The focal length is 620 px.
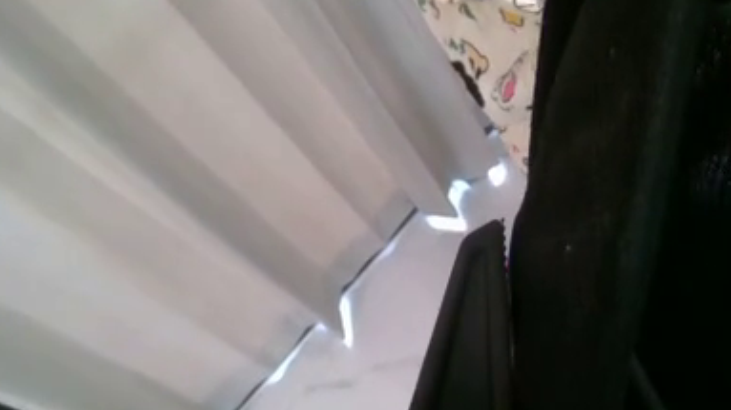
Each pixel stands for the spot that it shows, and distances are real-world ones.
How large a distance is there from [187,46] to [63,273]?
45.8 cm

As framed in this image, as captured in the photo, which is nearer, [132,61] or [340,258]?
[132,61]

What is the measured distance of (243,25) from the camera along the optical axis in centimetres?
118.0

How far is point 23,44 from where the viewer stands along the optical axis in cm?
99.8

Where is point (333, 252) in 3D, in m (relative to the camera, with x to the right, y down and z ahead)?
(-0.072, 0.121, 1.550)

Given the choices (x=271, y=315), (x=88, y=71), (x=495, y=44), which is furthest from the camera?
(x=271, y=315)

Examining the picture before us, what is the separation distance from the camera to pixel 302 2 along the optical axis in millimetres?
1219

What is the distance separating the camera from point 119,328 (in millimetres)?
1283

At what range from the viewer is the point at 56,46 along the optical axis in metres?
1.028

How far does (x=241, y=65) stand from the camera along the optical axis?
47.60 inches

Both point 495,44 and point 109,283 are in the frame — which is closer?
point 495,44

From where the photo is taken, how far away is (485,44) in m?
0.621

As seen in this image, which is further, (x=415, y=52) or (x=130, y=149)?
(x=415, y=52)

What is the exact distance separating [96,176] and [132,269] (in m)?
0.205

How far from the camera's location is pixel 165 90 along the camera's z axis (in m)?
1.152

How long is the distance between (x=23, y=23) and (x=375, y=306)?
91.1cm

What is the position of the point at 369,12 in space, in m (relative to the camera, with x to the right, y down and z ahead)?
(0.016, -0.389, 1.307)

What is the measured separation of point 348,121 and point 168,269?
485 mm

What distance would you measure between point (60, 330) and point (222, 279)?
312 millimetres

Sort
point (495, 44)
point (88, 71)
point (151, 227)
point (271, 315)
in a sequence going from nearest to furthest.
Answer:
point (495, 44) < point (88, 71) < point (151, 227) < point (271, 315)

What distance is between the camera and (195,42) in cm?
114.5

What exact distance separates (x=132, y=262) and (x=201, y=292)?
0.169 metres

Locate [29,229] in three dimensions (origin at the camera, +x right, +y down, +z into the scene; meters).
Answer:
(-0.547, 0.045, 1.112)
